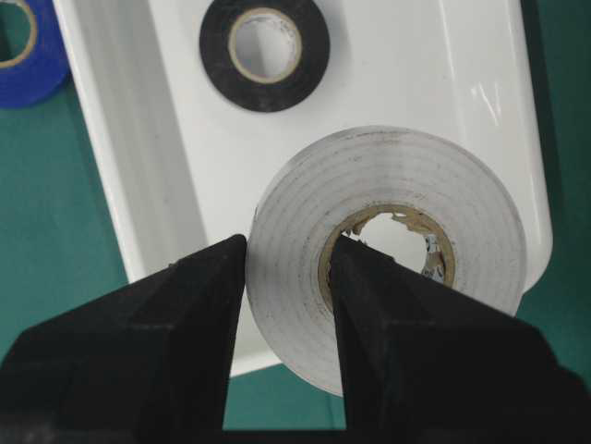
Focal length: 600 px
Please report the distance between the lens and the surface at column 521, row 170. Use cm. 31.9
Is the surface at column 52, row 142 further away from the camera than the white tape roll located at column 397, row 185? (yes/no) Yes
What distance separates the surface at column 383, row 301 from the white tape roll located at column 397, row 185? Use cm. 5.6
Checking: how far is the surface at column 52, row 142 from the surface at column 521, row 170? Use cm. 24.6
